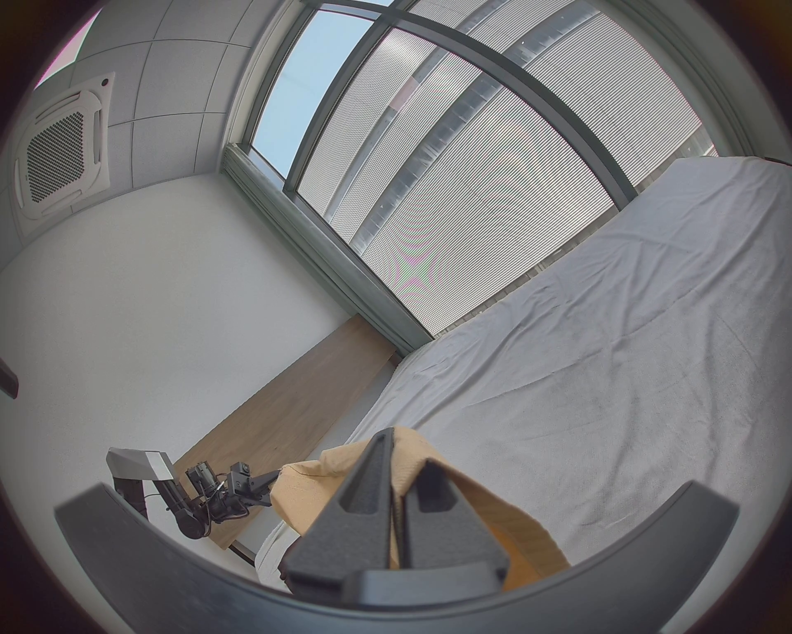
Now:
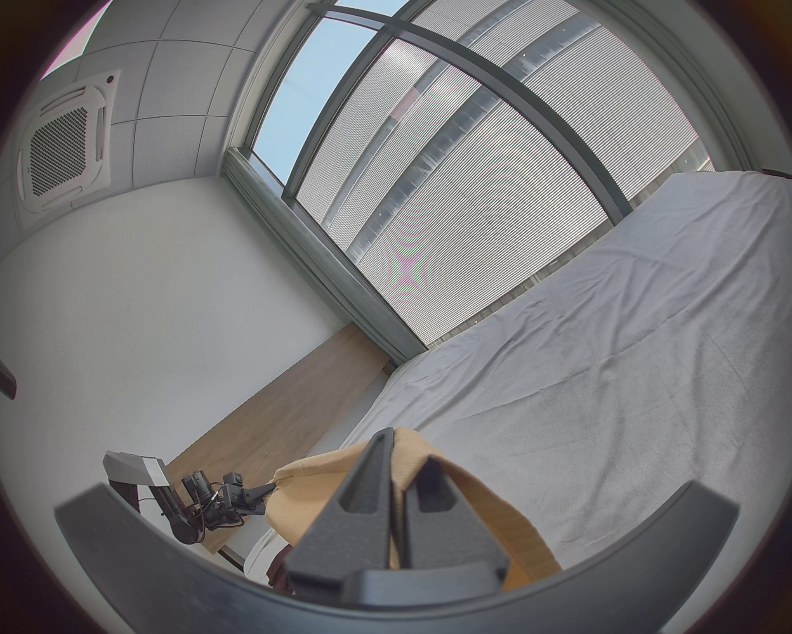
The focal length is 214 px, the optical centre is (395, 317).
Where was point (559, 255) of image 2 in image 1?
[565, 241]
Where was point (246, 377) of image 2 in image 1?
[253, 370]
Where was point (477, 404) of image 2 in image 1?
[487, 390]
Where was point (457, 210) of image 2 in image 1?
[461, 197]
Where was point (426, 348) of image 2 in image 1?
[432, 338]
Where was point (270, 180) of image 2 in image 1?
[271, 175]
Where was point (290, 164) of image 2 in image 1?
[290, 157]
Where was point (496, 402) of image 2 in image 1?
[507, 387]
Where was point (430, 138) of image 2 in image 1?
[430, 128]
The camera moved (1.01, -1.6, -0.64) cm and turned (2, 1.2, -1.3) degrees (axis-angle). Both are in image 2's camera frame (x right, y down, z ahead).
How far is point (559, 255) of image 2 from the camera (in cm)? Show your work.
Match in image 1: (565, 241)
Lens distortion: too large to triangulate
Depth: about 89.0 cm
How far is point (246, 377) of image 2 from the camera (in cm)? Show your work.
Match in image 1: (253, 370)
Lens distortion: too large to triangulate
Depth: about 95.9 cm
